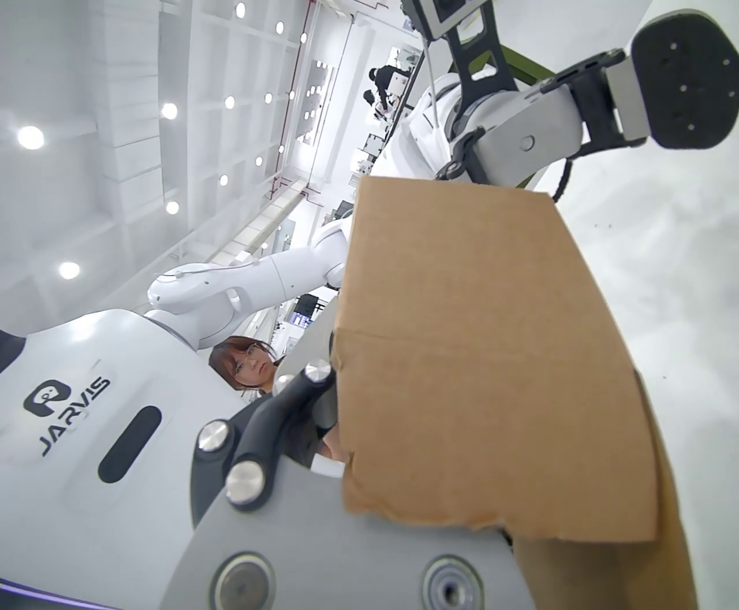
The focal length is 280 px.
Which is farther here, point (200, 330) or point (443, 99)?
point (200, 330)

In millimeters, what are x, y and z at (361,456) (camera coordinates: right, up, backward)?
(0, -33, -54)

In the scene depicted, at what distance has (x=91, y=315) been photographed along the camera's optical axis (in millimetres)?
311

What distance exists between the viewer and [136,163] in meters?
3.875

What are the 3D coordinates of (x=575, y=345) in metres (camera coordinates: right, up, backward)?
(0.053, -0.013, -0.064)

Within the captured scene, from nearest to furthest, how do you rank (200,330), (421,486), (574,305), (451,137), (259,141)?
(421,486), (574,305), (451,137), (200,330), (259,141)

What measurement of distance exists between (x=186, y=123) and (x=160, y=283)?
5.193 m

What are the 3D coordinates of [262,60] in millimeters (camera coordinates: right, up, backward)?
(-1912, 4530, -5096)

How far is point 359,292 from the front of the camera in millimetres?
75

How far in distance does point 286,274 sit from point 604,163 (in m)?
0.507

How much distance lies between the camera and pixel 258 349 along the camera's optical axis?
94.4 centimetres

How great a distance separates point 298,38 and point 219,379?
7960mm

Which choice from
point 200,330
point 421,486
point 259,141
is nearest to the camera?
point 421,486

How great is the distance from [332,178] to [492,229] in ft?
23.947

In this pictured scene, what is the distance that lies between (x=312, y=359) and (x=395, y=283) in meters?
0.037

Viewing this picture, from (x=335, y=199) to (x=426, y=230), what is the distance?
23.389ft

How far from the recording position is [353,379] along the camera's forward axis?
0.062 meters

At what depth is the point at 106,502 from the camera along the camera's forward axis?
201 millimetres

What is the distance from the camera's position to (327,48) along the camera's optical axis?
575.2 cm

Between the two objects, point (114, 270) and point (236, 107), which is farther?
point (236, 107)

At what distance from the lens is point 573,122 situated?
140mm

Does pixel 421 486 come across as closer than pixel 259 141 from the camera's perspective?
Yes

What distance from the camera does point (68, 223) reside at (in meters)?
3.452
